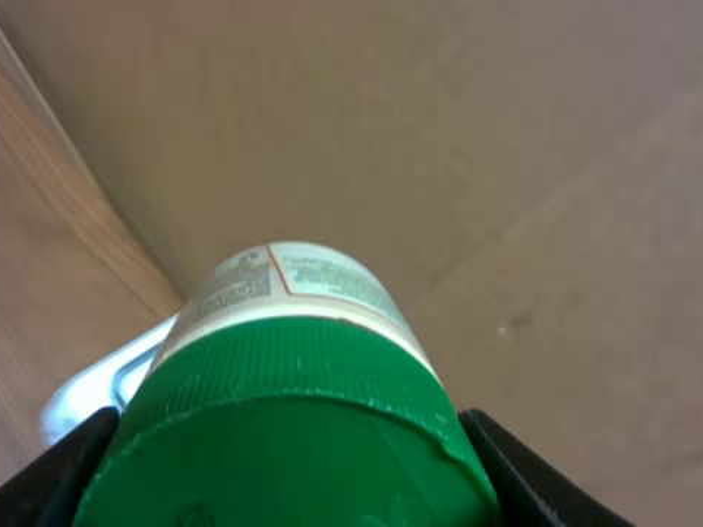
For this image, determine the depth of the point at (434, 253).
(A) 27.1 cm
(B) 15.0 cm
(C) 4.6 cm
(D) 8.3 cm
(A)
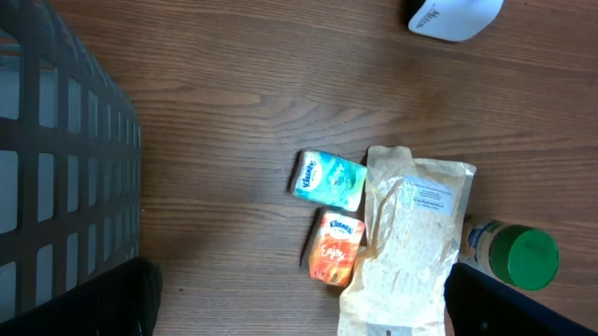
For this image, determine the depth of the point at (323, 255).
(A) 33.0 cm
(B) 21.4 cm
(A)
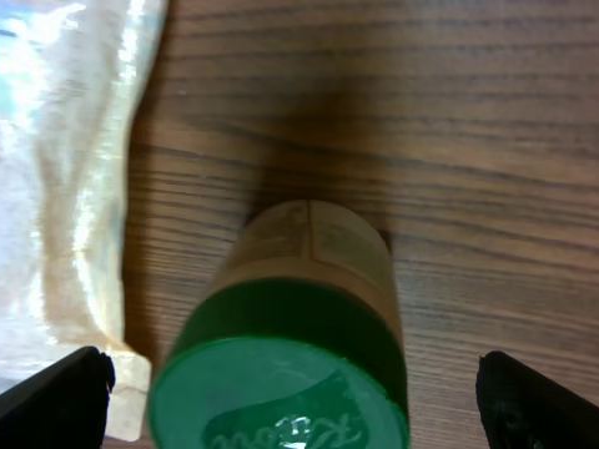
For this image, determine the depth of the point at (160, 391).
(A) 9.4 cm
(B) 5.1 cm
(A)
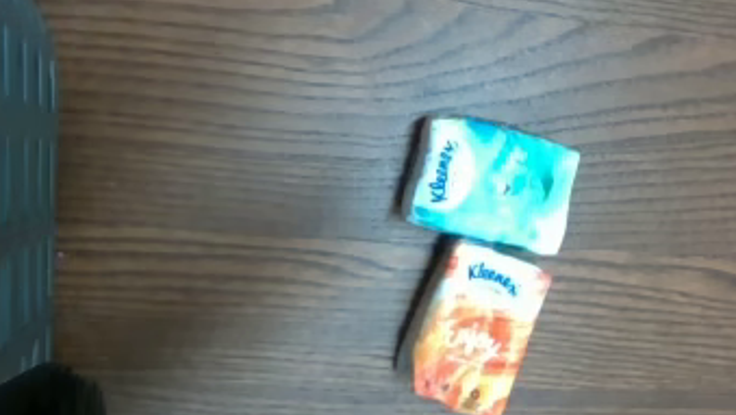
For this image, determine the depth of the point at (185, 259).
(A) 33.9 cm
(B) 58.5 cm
(A)
